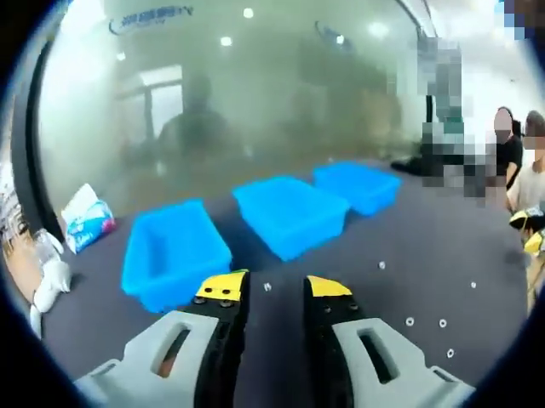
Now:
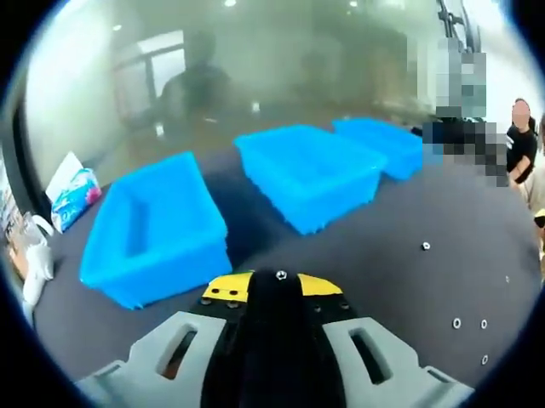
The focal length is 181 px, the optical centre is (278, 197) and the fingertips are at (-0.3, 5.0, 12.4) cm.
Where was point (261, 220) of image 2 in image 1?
[255, 251]
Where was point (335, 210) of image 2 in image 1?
[308, 243]
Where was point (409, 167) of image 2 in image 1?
[376, 203]
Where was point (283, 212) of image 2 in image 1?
[270, 246]
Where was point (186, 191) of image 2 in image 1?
[194, 229]
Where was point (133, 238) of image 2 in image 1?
[155, 262]
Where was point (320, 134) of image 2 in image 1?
[300, 186]
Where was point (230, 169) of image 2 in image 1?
[230, 214]
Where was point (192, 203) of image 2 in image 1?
[201, 239]
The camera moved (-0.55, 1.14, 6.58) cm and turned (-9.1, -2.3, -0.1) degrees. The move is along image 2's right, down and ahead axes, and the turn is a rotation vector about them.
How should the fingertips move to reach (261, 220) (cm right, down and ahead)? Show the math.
Same point in image 1: (255, 251)
Lens distortion: small
Without the rotation = (255, 251) rotated by (9.1, 2.3, 0.1) degrees = (263, 221)
Disparity in x = 263 - 261 = 2 px, too small to triangulate
Estimated depth: about 17.8 cm
Right of the camera = (x - centre x) * depth / focal length = (261 - 278) * 17.8 / 181 = -1.7 cm
Down from the camera = (y - centre y) * depth / focal length = (220 - 197) * 17.8 / 181 = 2.3 cm
Offset = (right, down, depth) - fingertips = (-1.7, 2.3, 17.8) - (-0.3, 5.0, 12.4) = (-1.4, -2.7, 5.4) cm
Would closing now pinch that exact spot? no
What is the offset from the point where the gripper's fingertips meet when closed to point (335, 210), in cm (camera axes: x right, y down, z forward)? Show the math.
Same point in image 1: (308, 243)
Lens distortion: small
Without the rotation = (308, 243) rotated by (9.1, 2.3, 0.1) degrees = (315, 214)
Disparity in x = 315 - 335 = -20 px
Pixels from centre = 315 - 278 = 37 px
Depth = (focal length * move right - pixels from centre * move ahead) / disparity = (181 * (-0.55) - 37 * 6.58) / (-20) = (-99.55 - 243.46) / (-20) = -343.01 / (-20) = 17.2 cm
Right of the camera: about 5.6 cm
Down from the camera: about 1.3 cm
Offset = (right, down, depth) - fingertips = (5.6, 1.3, 17.2) - (-0.3, 5.0, 12.4) = (5.9, -3.7, 4.8) cm
Would closing now pinch that exact spot? no
